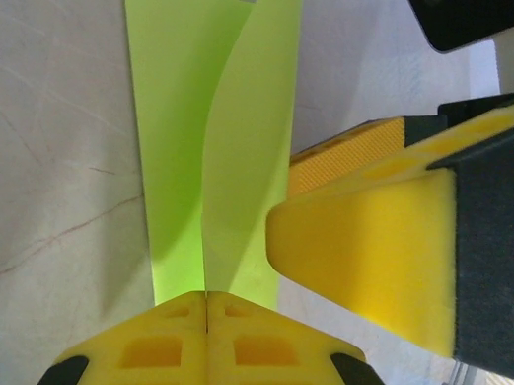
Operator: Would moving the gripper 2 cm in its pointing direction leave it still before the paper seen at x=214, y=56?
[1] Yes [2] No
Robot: 1
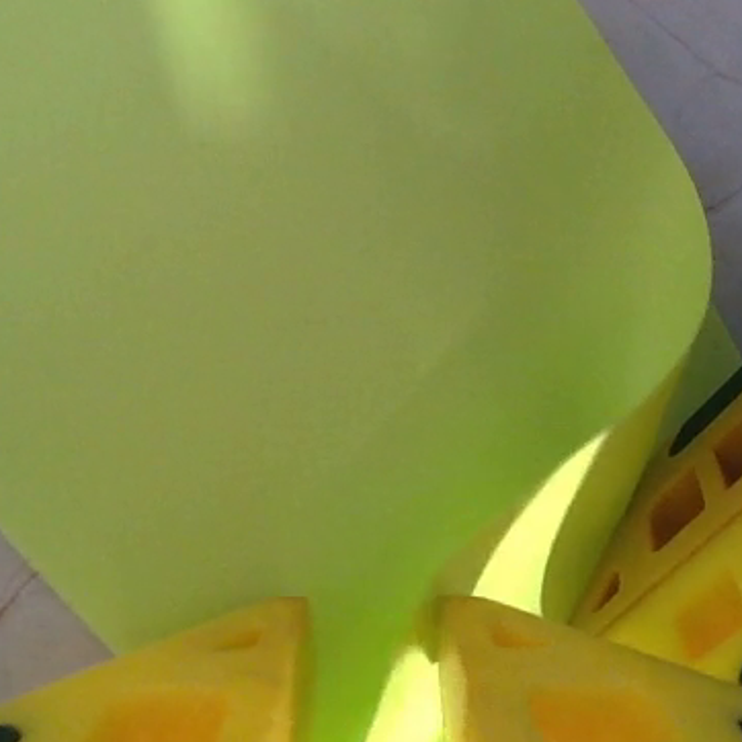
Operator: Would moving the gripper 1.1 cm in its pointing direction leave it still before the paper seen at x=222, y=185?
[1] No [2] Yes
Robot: 2
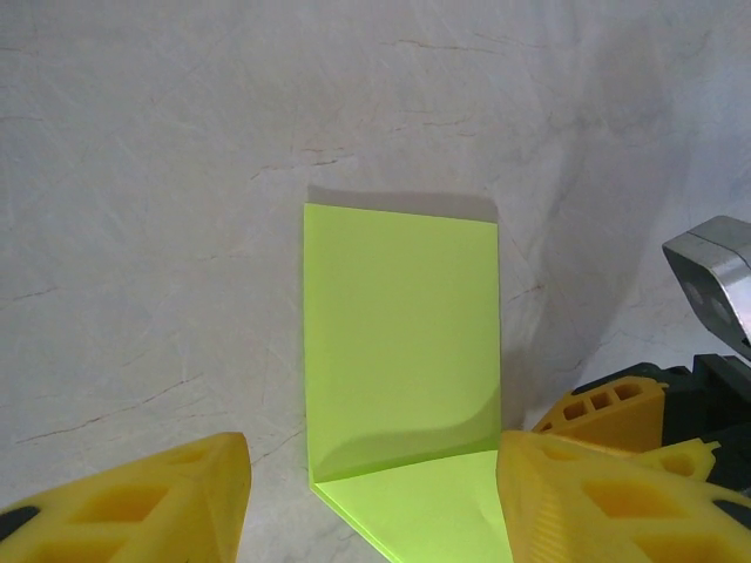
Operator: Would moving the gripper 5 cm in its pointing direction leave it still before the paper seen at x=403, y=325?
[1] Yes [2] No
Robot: 1
